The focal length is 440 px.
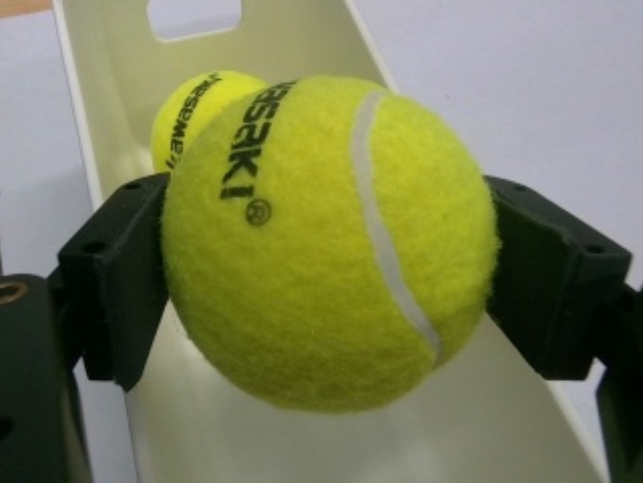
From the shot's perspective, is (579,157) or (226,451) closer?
(226,451)

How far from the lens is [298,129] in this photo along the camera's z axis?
0.077m

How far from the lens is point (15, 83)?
0.238 m

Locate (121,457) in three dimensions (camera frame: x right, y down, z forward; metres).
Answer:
(-0.085, 0.092, 0.178)

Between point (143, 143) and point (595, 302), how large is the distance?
0.658 ft

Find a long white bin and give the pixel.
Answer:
(115, 91)

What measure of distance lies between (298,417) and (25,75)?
0.245 metres

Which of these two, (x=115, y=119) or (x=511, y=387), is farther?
(x=115, y=119)

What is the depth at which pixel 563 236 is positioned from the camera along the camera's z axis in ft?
0.266

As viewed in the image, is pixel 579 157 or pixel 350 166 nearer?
pixel 350 166

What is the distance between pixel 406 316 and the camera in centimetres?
7.5

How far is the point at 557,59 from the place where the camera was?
0.288 m

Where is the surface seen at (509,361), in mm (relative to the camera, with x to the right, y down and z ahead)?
(47, 30, 113)

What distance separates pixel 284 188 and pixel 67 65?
3.93 inches

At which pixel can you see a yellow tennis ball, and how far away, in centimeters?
[328, 242], 7.2 centimeters

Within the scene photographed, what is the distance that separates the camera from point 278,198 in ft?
0.239

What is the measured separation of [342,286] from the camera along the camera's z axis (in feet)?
0.238

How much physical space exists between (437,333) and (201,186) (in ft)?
0.165

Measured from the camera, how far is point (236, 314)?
0.249ft
